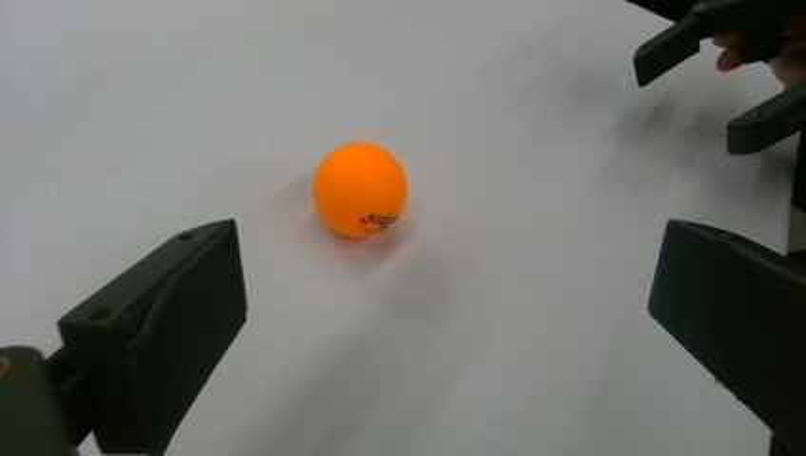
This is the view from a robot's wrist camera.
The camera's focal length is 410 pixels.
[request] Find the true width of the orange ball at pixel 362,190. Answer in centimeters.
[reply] 3.9
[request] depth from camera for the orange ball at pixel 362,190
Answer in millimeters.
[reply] 161
